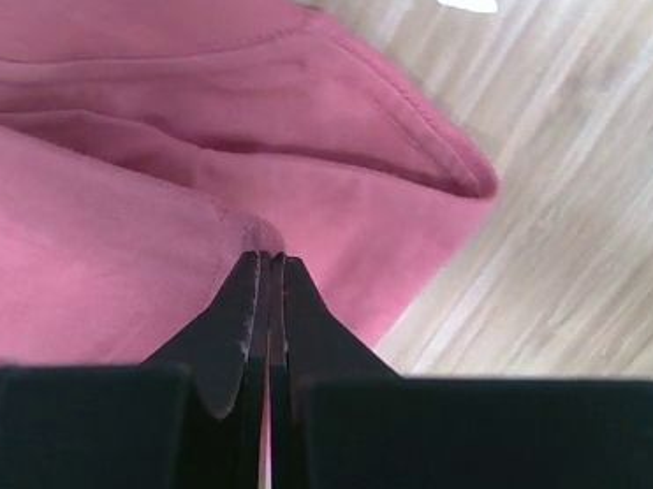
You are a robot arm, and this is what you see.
Pick the nearer of the point at 564,315 and the point at 630,37. Format: JSON
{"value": "point at 630,37"}

how far the point at 630,37 from the point at 564,315
Give it in metres. Format: JSON
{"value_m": 0.086}

Between the point at 585,109 and the point at 491,336, which is at greater depth? Format: JSON
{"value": "point at 491,336"}

Could you check if the point at 544,303 is closer to the camera than 0.4 m? Format: JSON
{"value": true}

How far off is the point at 645,218 from whoever took this picture? Give it in metres. Format: JSON
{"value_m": 0.200}

What's the distance between the point at 152,268 and the point at 645,218? Give it in metres. Format: JSON
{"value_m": 0.141}

